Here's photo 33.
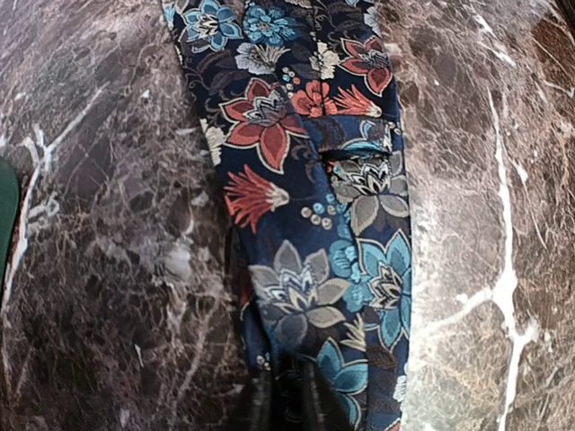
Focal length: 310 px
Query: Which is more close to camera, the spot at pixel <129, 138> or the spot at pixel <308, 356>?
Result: the spot at pixel <308, 356>
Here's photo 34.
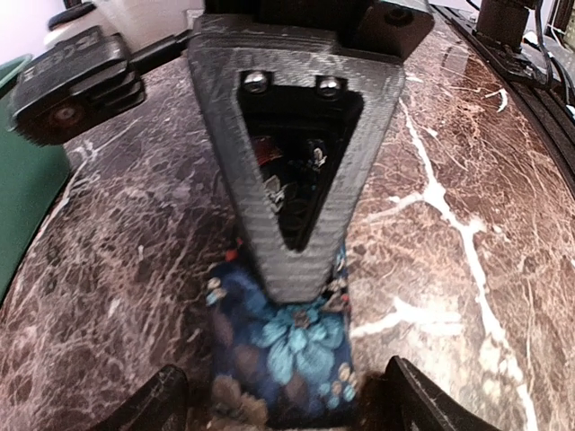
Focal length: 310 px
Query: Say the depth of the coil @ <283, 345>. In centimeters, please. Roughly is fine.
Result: ~7 centimetres
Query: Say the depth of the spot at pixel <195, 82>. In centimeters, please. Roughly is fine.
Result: ~8 centimetres
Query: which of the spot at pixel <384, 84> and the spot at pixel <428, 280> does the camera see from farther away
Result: the spot at pixel <428, 280>
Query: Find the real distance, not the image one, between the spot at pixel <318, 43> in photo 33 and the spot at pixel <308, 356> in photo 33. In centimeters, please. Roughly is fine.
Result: ~13 centimetres
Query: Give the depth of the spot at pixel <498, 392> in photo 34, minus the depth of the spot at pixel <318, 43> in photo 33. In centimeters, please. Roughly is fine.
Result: -4 centimetres
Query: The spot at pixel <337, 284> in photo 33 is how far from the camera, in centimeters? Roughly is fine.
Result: ~10 centimetres
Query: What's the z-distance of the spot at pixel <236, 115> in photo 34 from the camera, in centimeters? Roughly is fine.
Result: ~8 centimetres
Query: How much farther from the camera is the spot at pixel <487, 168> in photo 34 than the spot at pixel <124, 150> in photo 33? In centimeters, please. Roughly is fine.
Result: 4 centimetres
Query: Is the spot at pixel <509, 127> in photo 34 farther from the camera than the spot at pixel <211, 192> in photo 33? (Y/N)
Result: Y
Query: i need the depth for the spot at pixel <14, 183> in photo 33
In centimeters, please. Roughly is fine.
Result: ~11 centimetres
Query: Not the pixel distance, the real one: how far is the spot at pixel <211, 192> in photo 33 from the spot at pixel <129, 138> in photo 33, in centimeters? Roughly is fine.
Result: ~5 centimetres
